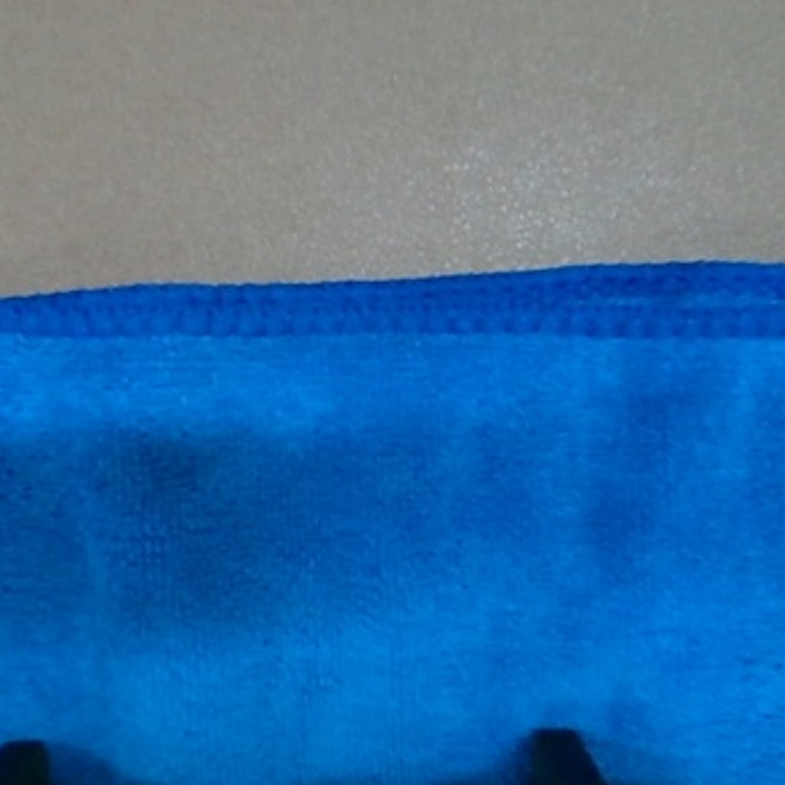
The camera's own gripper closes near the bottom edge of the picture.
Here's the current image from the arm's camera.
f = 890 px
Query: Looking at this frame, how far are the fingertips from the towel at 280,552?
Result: 1.8 inches
